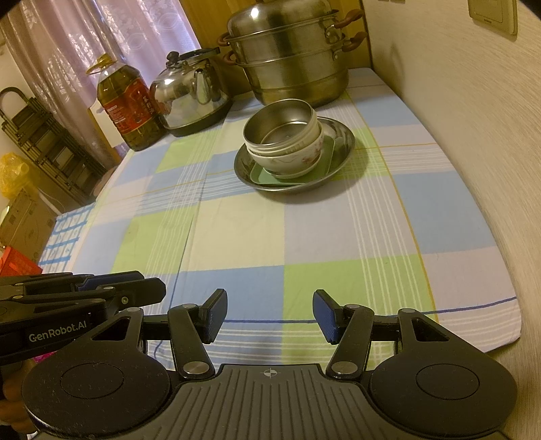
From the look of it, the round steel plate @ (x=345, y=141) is 39.9 centimetres from the camera.
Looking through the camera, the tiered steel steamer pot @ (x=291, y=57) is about 43.9 centimetres away.
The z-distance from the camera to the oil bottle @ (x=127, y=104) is 60.4 centimetres.
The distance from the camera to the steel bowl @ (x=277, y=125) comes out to 40.7 centimetres.
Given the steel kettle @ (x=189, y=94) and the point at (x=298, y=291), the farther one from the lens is the steel kettle @ (x=189, y=94).
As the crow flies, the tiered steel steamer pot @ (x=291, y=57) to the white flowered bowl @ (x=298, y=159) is 27.5 centimetres.
